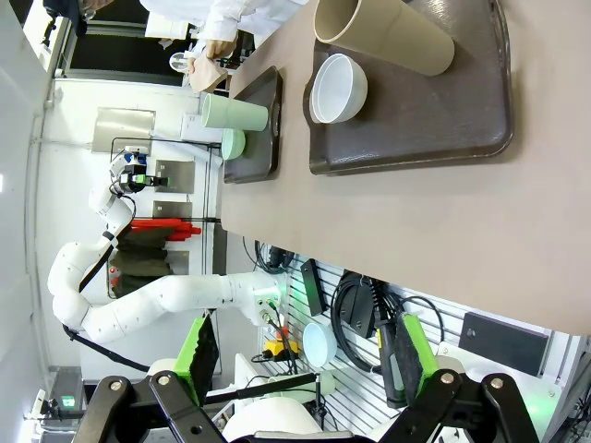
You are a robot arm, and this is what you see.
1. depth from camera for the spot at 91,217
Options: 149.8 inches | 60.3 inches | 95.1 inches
149.8 inches
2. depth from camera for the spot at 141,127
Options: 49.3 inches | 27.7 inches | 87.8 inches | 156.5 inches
156.5 inches
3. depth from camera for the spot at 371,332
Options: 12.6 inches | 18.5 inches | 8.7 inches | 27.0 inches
27.0 inches
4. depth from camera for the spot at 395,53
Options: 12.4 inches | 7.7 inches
12.4 inches
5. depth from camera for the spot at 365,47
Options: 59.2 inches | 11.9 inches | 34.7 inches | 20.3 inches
11.9 inches
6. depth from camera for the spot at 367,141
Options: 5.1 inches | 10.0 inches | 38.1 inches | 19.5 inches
19.5 inches
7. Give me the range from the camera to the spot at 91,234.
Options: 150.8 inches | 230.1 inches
150.8 inches
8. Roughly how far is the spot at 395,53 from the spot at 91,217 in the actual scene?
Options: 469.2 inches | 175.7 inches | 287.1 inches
175.7 inches
